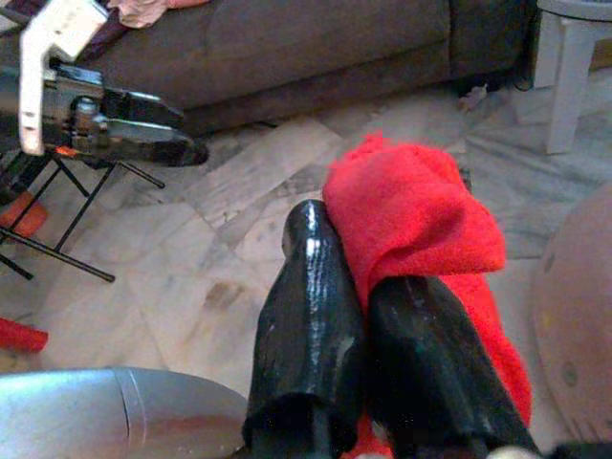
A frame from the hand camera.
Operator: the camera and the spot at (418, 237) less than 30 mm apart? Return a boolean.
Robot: false
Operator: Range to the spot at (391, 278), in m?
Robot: 0.061 m
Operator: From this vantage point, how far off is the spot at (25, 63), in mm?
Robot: 242 mm
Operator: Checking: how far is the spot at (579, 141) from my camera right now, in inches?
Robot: 37.8 in
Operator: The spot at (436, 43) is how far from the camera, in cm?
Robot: 104.4 cm
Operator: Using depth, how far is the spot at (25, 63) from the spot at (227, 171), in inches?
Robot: 45.0 in
